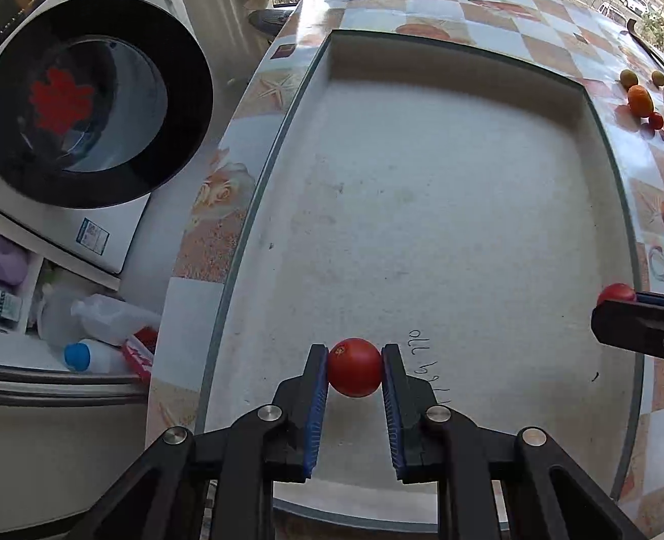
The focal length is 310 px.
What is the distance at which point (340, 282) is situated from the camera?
0.159 metres

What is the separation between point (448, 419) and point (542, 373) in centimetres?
10.0

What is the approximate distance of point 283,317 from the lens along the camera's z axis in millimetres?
157

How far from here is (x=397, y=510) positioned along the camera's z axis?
107 millimetres

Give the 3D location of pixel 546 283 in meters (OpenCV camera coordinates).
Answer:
(0.120, 0.007, 0.146)

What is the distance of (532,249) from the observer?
153 mm

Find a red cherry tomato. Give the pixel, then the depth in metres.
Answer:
[355, 367], 0.107 metres

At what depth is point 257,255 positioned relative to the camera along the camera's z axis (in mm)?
157

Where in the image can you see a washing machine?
(94, 99)

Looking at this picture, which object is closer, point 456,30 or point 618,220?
point 618,220

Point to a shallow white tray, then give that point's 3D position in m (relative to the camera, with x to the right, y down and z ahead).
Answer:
[454,211], at (0.069, -0.033, 0.165)

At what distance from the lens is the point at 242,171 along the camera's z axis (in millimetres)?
194

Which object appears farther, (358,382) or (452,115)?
(452,115)

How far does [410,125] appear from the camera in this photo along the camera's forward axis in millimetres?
188

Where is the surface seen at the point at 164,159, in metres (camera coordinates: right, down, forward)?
(-0.352, -0.228, 0.558)

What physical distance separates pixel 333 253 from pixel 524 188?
127mm

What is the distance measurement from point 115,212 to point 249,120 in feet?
2.442

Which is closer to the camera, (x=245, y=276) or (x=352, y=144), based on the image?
(x=245, y=276)

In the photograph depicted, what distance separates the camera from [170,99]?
437 millimetres

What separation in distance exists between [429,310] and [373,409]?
0.056 m
